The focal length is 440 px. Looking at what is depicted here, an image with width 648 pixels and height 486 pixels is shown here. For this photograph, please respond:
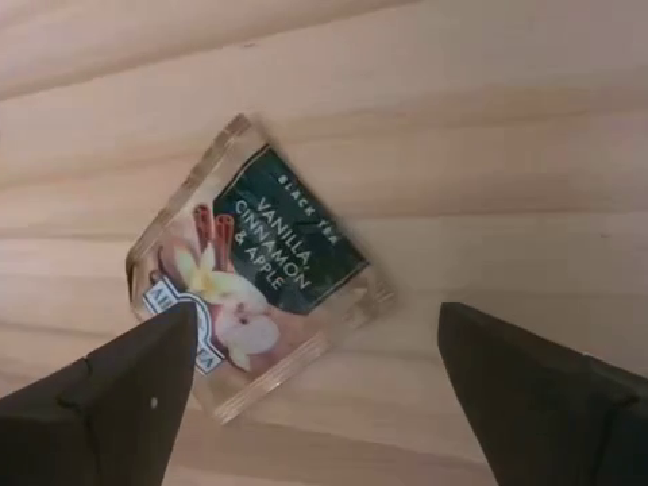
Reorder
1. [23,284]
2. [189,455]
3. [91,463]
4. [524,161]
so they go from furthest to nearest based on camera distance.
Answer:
[23,284] → [189,455] → [524,161] → [91,463]

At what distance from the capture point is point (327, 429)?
0.128 metres

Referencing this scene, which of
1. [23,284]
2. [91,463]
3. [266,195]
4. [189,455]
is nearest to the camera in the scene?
[91,463]

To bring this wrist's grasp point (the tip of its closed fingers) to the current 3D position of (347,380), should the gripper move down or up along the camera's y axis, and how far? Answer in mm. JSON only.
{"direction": "down", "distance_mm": 19}

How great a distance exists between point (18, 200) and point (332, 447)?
150 mm

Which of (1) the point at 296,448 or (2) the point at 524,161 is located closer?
(2) the point at 524,161

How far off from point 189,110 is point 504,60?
0.084m

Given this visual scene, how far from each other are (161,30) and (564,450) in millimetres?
141

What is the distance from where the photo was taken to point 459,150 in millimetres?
104

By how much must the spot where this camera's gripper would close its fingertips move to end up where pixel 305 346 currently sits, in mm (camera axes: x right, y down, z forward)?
(-6, 10, 16)

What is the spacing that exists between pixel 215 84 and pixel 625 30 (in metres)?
0.096

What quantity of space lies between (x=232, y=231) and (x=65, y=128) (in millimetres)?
78

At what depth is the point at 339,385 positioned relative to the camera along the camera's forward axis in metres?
0.124

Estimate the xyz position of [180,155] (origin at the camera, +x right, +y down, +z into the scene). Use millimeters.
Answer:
(-44, -27, 132)

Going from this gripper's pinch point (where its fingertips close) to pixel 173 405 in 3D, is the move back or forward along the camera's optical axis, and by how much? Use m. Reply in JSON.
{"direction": "back", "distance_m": 0.026}

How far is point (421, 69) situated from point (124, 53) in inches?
3.65

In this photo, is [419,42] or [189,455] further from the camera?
[189,455]

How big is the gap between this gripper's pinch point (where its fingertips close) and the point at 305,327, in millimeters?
16

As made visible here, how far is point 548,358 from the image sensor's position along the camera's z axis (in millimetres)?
78

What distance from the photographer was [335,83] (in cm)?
11.1

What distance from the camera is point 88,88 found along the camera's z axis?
141 mm

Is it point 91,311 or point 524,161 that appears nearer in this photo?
point 524,161

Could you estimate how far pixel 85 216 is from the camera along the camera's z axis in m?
0.151

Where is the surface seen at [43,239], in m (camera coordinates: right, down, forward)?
(-0.109, -0.001, 0.161)

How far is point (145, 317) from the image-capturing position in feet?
0.479

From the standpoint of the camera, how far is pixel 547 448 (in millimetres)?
75

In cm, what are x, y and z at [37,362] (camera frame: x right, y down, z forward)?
(-12.2, 5.1, 17.4)
